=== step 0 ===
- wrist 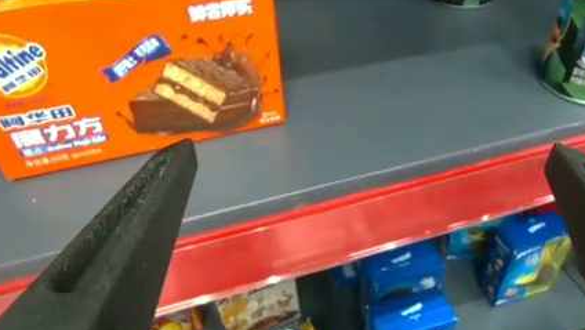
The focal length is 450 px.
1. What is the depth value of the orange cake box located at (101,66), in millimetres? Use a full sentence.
Seen from the camera, the orange cake box located at (101,66) lies at a depth of 254mm.
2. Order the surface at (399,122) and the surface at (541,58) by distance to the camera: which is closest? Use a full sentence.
Of the surface at (541,58) and the surface at (399,122), the one nearer the lens is the surface at (399,122).
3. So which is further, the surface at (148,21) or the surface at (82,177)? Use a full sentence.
Of the two, the surface at (148,21) and the surface at (82,177), the farther is the surface at (82,177).
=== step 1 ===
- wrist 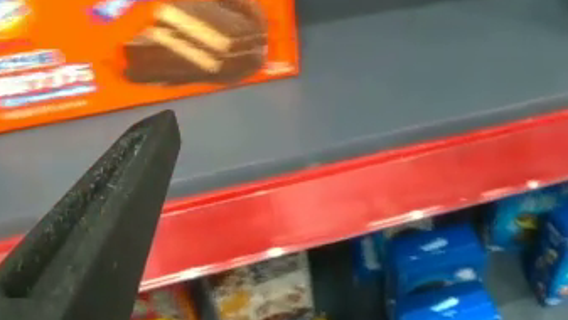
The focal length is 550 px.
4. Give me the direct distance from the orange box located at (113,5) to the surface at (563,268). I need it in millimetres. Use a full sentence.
From the orange box located at (113,5) to the surface at (563,268) it is 551mm.
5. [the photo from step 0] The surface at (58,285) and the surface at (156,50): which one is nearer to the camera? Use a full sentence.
Of the surface at (58,285) and the surface at (156,50), nearest the camera position is the surface at (58,285).
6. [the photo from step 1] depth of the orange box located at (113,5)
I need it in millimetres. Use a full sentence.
The depth of the orange box located at (113,5) is 276mm.
